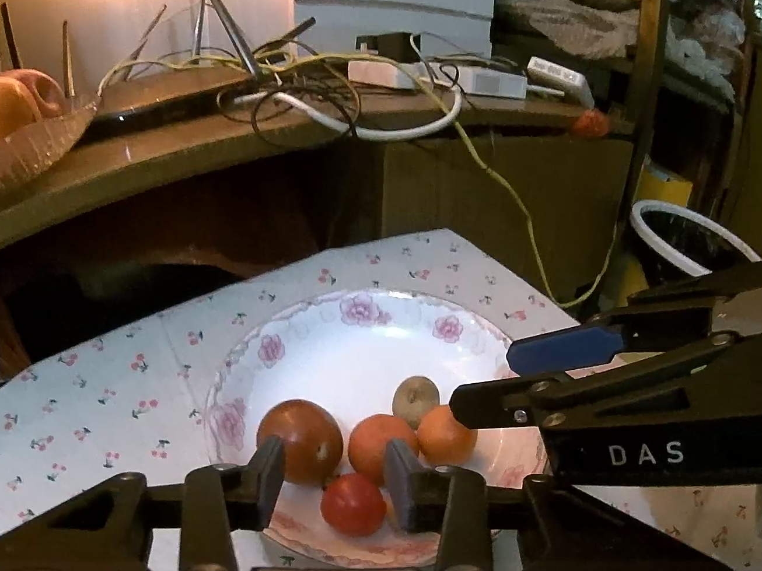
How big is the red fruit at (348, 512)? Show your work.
Physical span ≈ 2.7 cm
Edges: (334, 530), (373, 483)
Span in pixels = √((373 − 334)² + (530 − 483)²) = 61 px
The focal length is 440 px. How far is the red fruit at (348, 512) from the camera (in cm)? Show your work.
Depth = focal length × physical span / span in pixels = 440 × 2.7 / 61 = 19.5 cm
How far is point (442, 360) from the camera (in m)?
0.265
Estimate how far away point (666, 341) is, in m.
0.134
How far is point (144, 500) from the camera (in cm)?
8.6
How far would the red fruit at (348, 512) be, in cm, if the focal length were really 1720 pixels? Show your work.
Depth = focal length × physical span / span in pixels = 1720 × 2.7 / 61 = 76.1 cm
